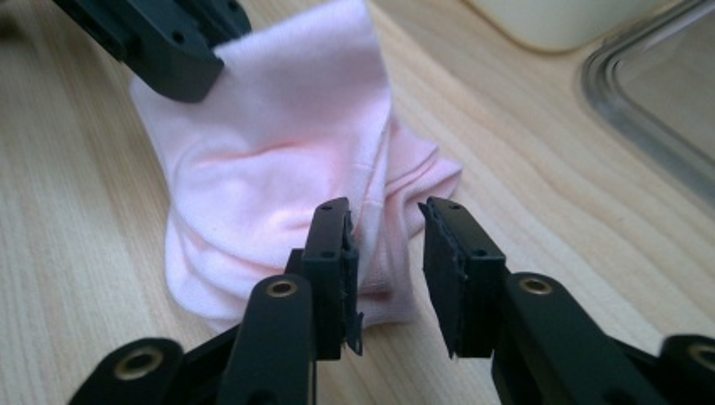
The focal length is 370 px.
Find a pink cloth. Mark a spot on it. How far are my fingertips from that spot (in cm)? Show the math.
Where the fingertips would meet: pixel (385, 223), depth ~ 11.2 cm
Pink cloth: pixel (294, 139), depth ~ 10.3 cm
Forward = object depth - fingertip depth = 10.3 - 11.2 = -0.9 cm
Right of the fingertips ~ -2.6 cm
Down from the fingertips ~ -2.4 cm
Total distance = sqrt(forward**2 + right**2 + down**2) = sqrt((-0.9)**2 + (-2.6)**2 + (-2.4)**2) = 3.7 cm
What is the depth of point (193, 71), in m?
0.10
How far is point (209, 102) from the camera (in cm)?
9.5
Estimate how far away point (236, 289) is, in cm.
9.3
